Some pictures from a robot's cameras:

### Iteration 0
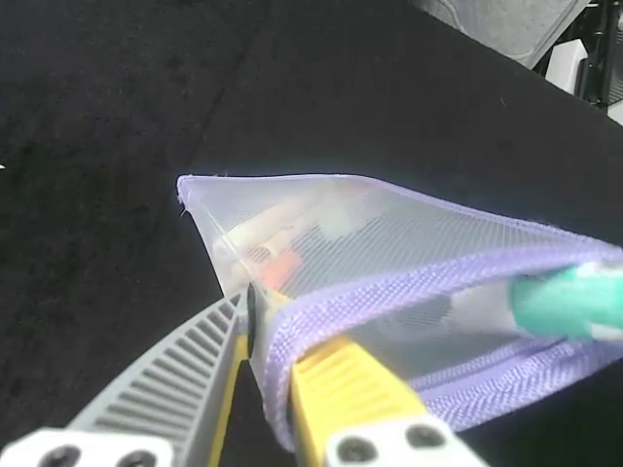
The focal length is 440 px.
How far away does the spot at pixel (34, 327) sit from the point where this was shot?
24.3 centimeters
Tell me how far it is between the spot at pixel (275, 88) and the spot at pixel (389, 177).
9.7 centimeters

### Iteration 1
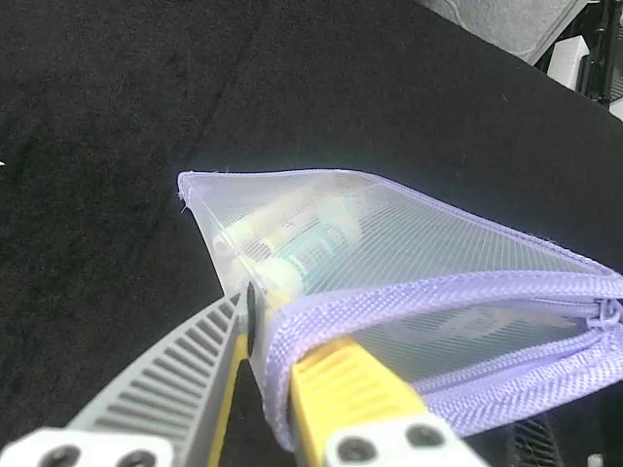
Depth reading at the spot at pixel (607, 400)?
31.8 centimeters
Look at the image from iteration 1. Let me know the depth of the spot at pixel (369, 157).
30.0 centimeters

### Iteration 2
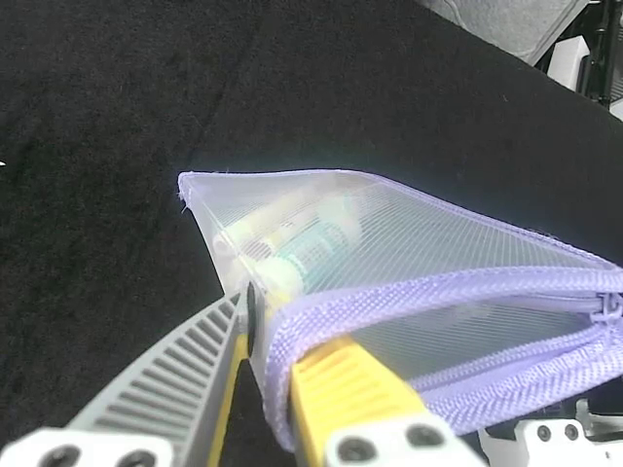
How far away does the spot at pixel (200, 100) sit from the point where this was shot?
27.9 centimeters
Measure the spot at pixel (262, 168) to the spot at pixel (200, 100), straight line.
5.8 centimeters
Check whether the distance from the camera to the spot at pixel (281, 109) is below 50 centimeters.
Yes
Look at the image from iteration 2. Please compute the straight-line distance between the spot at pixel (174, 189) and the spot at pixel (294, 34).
13.2 centimeters
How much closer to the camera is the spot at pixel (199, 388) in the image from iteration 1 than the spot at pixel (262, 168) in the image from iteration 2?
19.5 centimeters
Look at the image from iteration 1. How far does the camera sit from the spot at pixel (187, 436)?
7.7 centimeters
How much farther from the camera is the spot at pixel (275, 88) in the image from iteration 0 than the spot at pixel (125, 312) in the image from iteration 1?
3.9 centimeters
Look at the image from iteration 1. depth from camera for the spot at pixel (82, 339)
24.7 centimeters
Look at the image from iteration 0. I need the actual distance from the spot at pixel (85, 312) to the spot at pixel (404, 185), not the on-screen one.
21.4 centimeters
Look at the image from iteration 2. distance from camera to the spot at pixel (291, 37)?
29.8 centimeters
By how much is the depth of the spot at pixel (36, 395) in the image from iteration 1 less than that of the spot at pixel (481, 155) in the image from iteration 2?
8.1 centimeters
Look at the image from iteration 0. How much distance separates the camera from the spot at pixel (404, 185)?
30.5 centimeters
